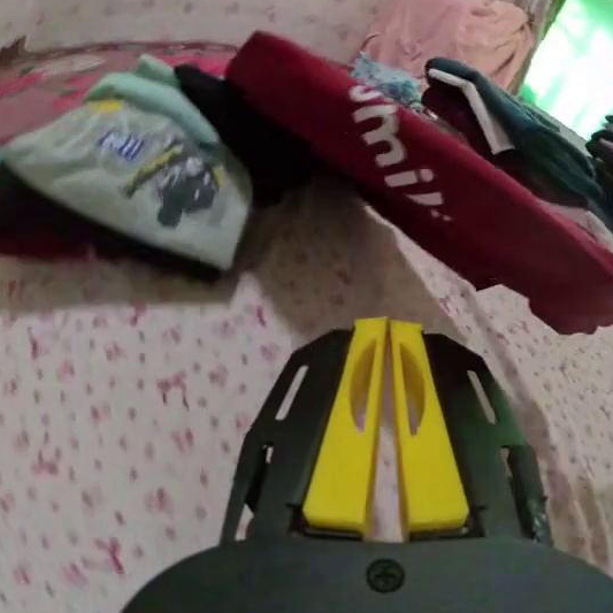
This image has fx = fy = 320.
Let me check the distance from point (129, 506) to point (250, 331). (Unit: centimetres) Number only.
19.1
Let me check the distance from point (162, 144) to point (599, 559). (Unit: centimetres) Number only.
65.6
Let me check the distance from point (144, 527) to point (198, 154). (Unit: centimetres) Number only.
35.1
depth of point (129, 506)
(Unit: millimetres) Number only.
200
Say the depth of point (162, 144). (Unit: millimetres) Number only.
317
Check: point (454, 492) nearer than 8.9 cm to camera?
Yep
